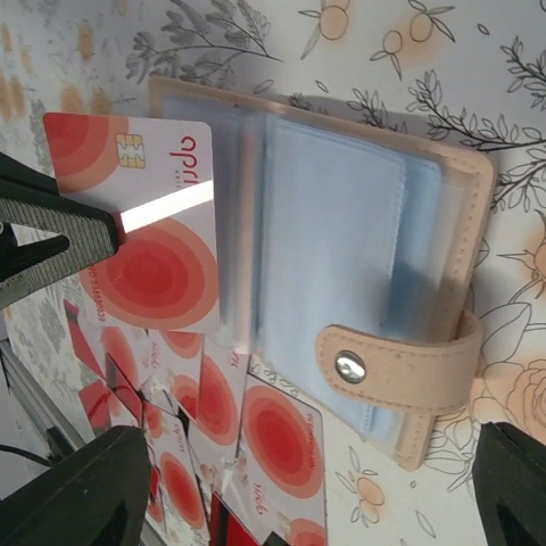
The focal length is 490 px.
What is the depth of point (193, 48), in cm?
19.1
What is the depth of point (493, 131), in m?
0.116
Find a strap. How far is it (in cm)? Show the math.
Position in the image: (413, 375)
Endpoints: (324, 376), (478, 360)
Apparent size = sqrt((478 - 324)^2 + (376 - 360)^2) = 155 px
Actual size ≈ 4.2 cm
Depth = focal length * actual size / apparent size = 490 * 4.2 / 155 = 13.3 cm
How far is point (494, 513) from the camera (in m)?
0.090
